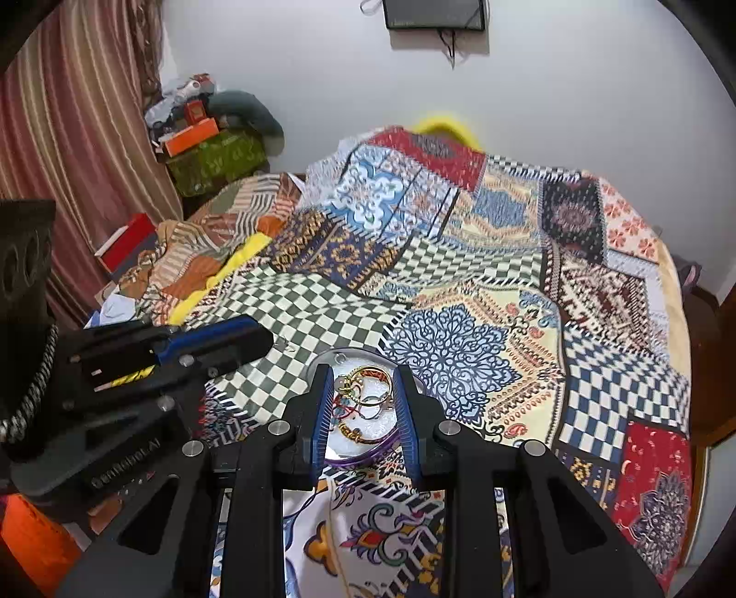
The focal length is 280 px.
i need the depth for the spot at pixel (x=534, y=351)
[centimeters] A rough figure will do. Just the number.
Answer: 22
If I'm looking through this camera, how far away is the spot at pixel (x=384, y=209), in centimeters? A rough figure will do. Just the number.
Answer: 45
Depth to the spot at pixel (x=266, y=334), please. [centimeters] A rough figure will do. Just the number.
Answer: 14
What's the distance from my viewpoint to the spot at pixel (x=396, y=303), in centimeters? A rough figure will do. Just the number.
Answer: 32
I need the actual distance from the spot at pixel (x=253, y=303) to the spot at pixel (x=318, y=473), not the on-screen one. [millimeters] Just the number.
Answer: 279
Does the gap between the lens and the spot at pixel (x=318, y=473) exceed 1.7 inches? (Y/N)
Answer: Y
